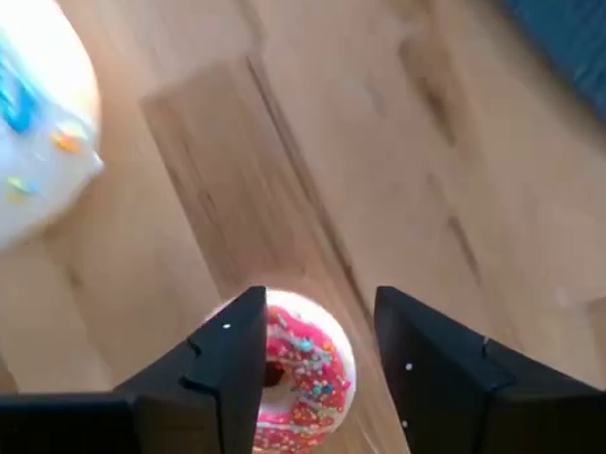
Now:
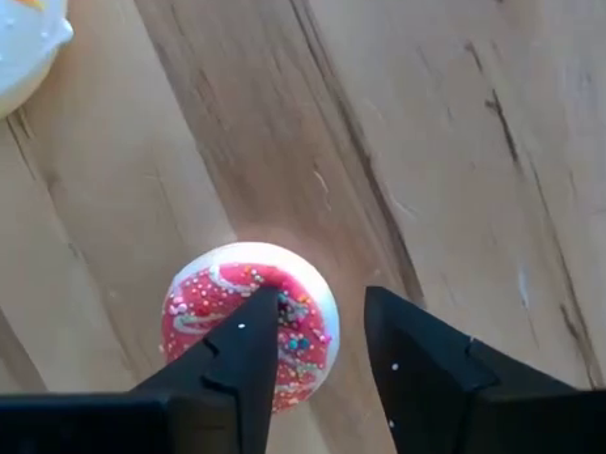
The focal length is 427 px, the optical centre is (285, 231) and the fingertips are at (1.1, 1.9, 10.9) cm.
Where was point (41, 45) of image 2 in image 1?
[77, 178]
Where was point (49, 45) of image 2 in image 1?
[82, 177]
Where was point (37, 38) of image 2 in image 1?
[74, 174]
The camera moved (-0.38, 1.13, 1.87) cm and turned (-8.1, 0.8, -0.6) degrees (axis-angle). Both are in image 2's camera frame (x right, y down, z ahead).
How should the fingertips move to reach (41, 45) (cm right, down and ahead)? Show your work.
In image 1: (77, 178)
Lens distortion: small
Corrected for the turn = (77, 178) rotated by (8.1, -0.8, 0.6) degrees = (64, 112)
Disparity in y = 112 - 45 = 67 px
Pixels from centre = 112 - 231 = -119 px
Depth = (focal length * move down - pixels from centre * move ahead) / disparity = (427 * 1.13 - (-119) * 1.87) / 67 = (482.51 - (-222.53)) / 67 = 705.04 / 67 = 10.5 cm
Right of the camera = (x - centre x) * depth / focal length = (41 - 285) * 10.5 / 427 = -6.0 cm
Down from the camera = (y - centre y) * depth / focal length = (45 - 231) * 10.5 / 427 = -4.6 cm
Offset = (right, down, depth) - fingertips = (-6.0, -4.6, 10.5) - (1.1, 1.9, 10.9) = (-7.1, -6.5, -0.4) cm
Would the fingertips close on that exact spot? no
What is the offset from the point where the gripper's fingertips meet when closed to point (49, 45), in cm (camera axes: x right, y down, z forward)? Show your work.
In image 1: (82, 177)
Lens distortion: small
Corrected for the turn = (82, 177) rotated by (8.1, -0.8, 0.6) degrees = (70, 111)
Disparity in y = 111 - 45 = 66 px
Pixels from centre = 111 - 231 = -120 px
Depth = (focal length * move down - pixels from centre * move ahead) / disparity = (427 * 1.13 - (-120) * 1.87) / 66 = (482.51 - (-224.4)) / 66 = 706.91 / 66 = 10.7 cm
Right of the camera = (x - centre x) * depth / focal length = (49 - 285) * 10.7 / 427 = -5.9 cm
Down from the camera = (y - centre y) * depth / focal length = (45 - 231) * 10.7 / 427 = -4.7 cm
Offset = (right, down, depth) - fingertips = (-5.9, -4.7, 10.7) - (1.1, 1.9, 10.9) = (-7.0, -6.6, -0.2) cm
Would the fingertips close on that exact spot? no
